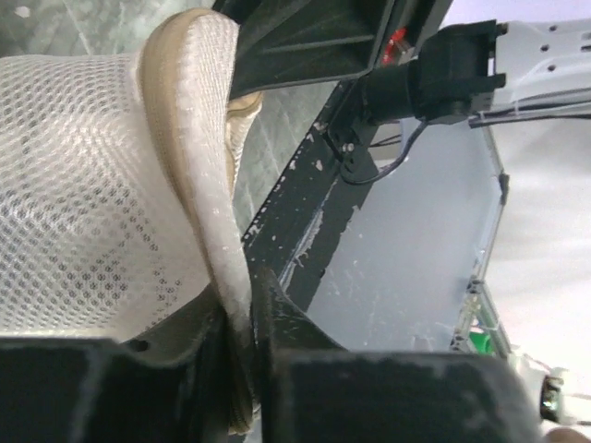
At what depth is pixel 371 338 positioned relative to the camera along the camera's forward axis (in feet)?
1.702

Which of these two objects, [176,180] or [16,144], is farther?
[16,144]

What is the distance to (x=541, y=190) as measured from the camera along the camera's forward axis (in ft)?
3.644

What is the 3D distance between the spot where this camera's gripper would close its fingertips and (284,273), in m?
0.247

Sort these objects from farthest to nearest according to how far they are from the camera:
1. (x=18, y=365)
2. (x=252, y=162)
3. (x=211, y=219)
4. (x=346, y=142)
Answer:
1. (x=346, y=142)
2. (x=252, y=162)
3. (x=211, y=219)
4. (x=18, y=365)

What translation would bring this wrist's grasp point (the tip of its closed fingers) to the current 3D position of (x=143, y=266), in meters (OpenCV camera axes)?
(-0.042, -0.001, 0.003)

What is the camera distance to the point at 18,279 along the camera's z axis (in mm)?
142

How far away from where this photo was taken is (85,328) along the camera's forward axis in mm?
151

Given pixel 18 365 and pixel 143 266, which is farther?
pixel 143 266

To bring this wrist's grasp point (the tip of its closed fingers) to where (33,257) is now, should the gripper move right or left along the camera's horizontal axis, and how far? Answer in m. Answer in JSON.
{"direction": "left", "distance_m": 0.081}

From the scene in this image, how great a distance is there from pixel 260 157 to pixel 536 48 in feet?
0.854

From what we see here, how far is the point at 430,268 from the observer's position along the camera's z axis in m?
0.648

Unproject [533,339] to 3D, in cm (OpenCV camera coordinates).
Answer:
(99.2, 49.3, 172.9)

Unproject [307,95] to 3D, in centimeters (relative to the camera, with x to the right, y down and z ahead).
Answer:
(1.1, -13.1, 41.7)

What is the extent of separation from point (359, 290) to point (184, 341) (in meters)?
0.435

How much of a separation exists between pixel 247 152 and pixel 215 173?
0.264 metres

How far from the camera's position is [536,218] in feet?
3.950

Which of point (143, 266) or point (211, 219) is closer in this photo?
point (211, 219)

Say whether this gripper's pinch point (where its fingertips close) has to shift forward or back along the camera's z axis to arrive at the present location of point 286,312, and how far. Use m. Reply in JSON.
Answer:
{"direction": "back", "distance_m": 0.053}

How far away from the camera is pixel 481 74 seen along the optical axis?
38.0 cm

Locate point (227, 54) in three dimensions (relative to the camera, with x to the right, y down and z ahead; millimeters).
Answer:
(-20, -49, 117)

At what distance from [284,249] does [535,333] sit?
1705 mm

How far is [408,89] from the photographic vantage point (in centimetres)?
43.3

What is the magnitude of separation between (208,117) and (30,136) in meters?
0.092

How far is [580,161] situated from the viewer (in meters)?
1.001

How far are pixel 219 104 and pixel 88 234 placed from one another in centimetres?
7.8

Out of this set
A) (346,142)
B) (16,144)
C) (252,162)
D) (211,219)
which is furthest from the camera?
(346,142)
